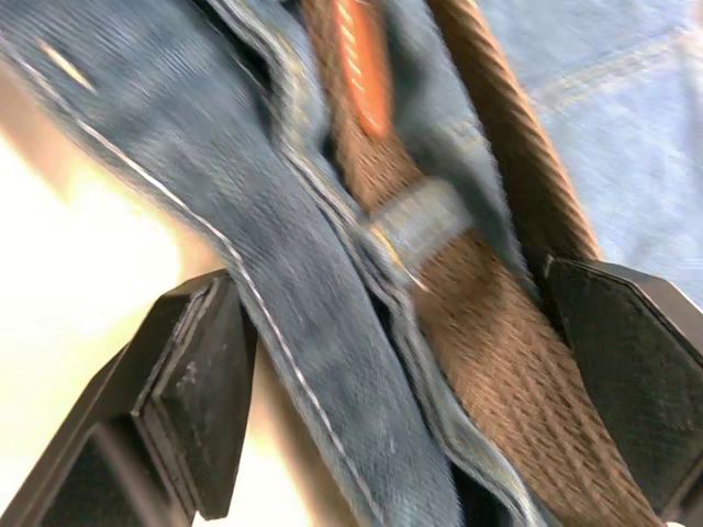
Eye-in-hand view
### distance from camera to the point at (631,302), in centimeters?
Somewhere near 7.2cm.

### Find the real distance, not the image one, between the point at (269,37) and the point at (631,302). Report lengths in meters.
I'd say 0.082m.

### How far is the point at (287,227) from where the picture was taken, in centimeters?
8.5cm or so.

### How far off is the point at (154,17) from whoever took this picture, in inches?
3.2in from the camera.

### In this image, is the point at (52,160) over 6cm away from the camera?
Yep

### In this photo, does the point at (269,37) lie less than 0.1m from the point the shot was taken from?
Yep

